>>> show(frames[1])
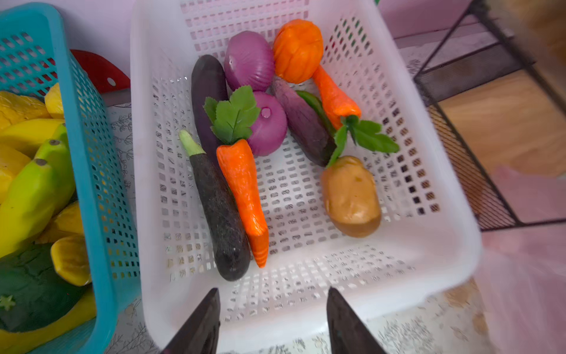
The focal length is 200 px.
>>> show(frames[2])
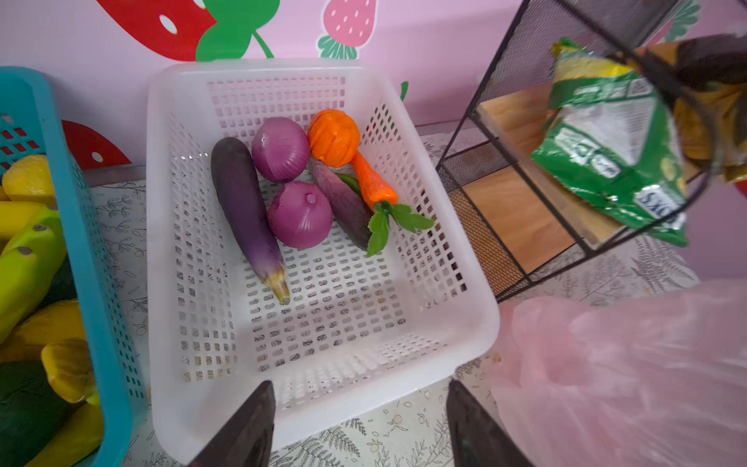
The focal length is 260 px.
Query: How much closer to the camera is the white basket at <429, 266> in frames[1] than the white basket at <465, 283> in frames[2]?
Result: 8.9 cm
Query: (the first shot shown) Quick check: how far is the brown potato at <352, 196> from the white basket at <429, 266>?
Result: 8.3 cm
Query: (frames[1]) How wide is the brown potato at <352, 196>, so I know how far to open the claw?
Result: 5.6 cm
